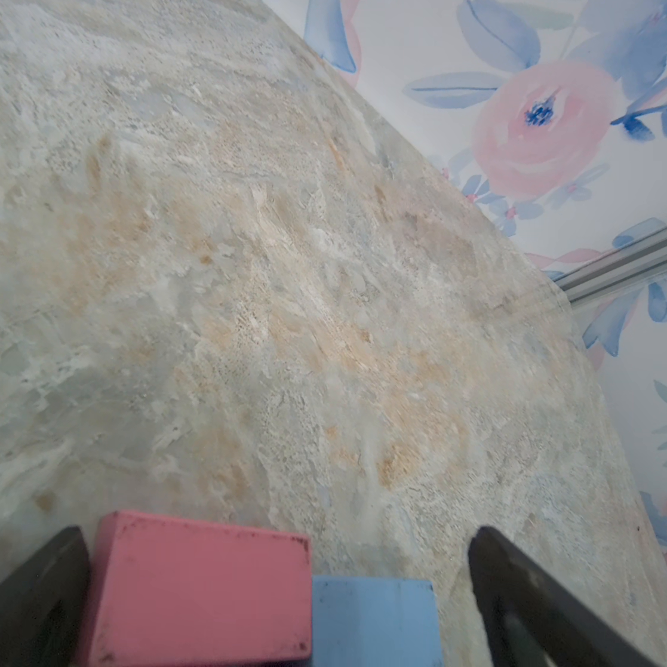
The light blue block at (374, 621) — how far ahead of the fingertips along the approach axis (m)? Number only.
0.011
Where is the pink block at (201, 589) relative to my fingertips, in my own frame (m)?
left by 0.020, down by 0.016, back by 0.001
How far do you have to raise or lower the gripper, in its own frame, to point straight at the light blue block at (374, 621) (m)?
down by 0.052
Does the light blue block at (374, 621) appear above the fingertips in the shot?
no
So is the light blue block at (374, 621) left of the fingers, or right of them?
right
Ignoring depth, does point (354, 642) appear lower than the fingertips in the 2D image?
yes
